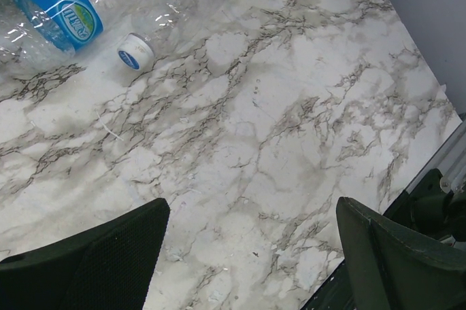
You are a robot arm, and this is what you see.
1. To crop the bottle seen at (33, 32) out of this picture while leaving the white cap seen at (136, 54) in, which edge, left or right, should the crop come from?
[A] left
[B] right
A
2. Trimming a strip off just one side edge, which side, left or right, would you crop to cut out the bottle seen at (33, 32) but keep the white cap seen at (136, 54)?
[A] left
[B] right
A
